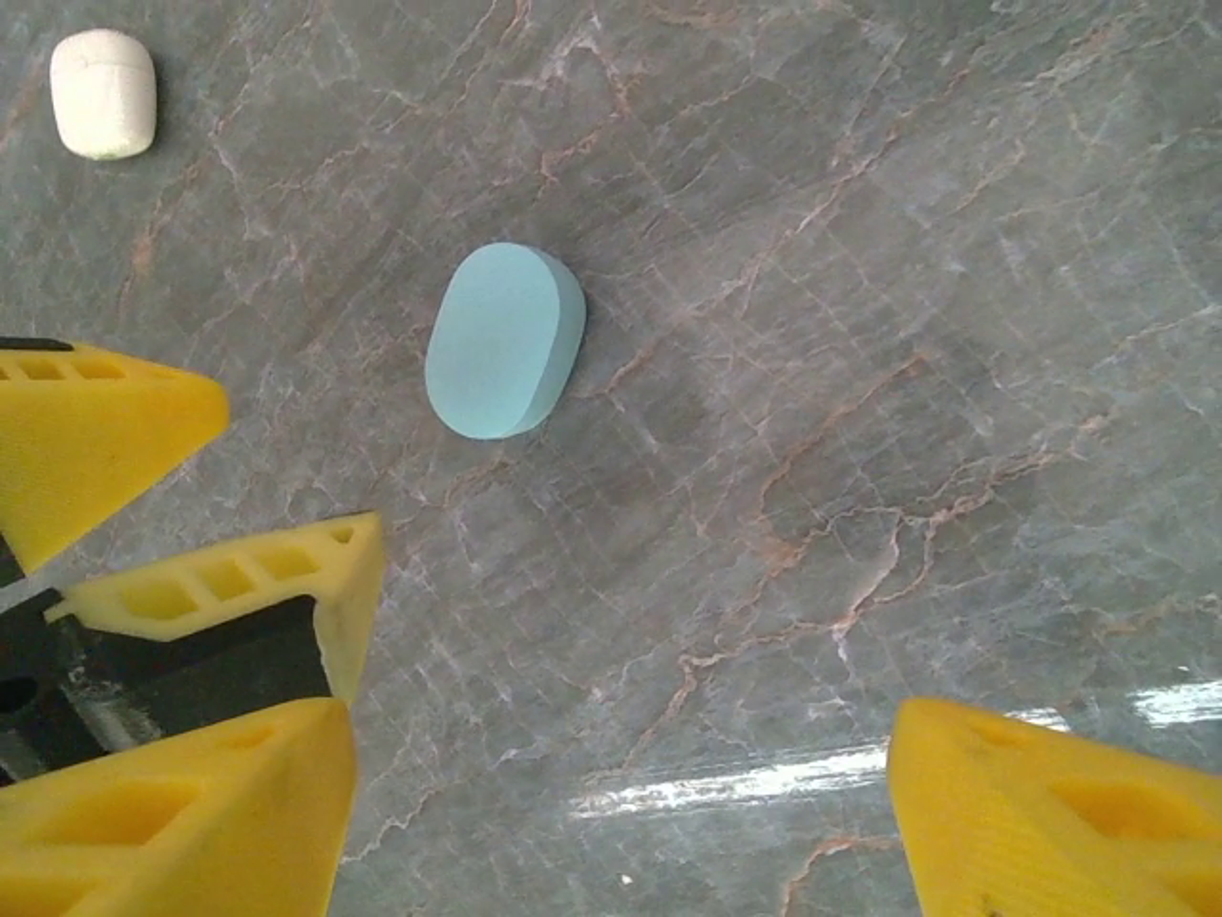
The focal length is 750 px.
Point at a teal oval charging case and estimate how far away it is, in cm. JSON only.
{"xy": [510, 319], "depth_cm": 21.6}
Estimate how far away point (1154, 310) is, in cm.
17.6
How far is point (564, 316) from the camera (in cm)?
21.3
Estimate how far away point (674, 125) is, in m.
0.217
